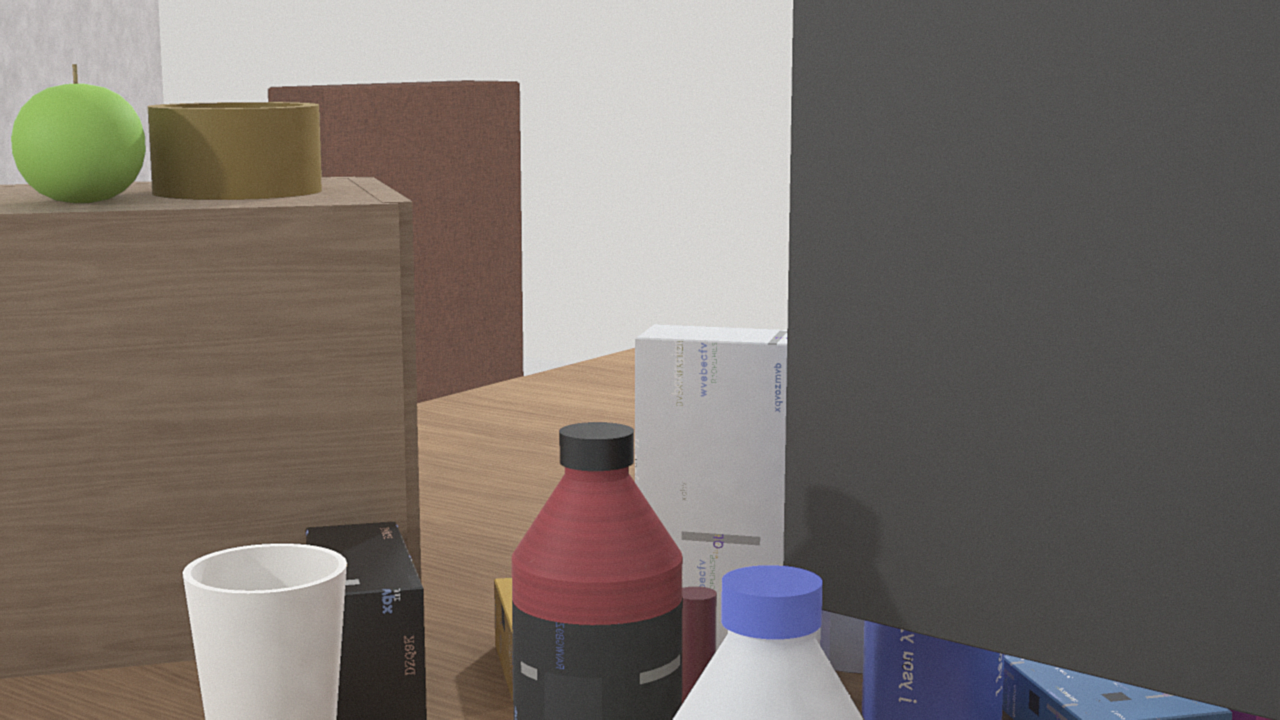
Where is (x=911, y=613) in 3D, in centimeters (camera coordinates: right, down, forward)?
(11.4, 10.7, 71.6)

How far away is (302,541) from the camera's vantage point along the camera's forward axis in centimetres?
90.7

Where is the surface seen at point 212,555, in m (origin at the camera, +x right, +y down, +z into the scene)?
(-0.184, 0.084, 0.733)

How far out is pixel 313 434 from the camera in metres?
0.898

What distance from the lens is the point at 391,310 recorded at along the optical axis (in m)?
0.898

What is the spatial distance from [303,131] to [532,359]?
5737 millimetres

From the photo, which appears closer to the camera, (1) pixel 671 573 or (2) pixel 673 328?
(1) pixel 671 573

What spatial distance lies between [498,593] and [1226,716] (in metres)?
0.364

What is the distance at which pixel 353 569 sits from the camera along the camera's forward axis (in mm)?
831

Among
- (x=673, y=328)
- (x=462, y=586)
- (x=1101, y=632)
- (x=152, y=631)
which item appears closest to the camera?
(x=1101, y=632)

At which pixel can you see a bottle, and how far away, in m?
(597, 593), 0.656 m

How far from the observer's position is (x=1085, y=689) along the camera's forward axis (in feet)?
2.596

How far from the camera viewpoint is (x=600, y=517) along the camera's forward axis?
665 mm

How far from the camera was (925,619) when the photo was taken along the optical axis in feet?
2.338

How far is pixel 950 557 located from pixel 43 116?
497mm

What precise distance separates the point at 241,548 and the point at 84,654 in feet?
0.646

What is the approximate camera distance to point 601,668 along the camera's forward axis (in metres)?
0.662

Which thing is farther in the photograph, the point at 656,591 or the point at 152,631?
the point at 152,631
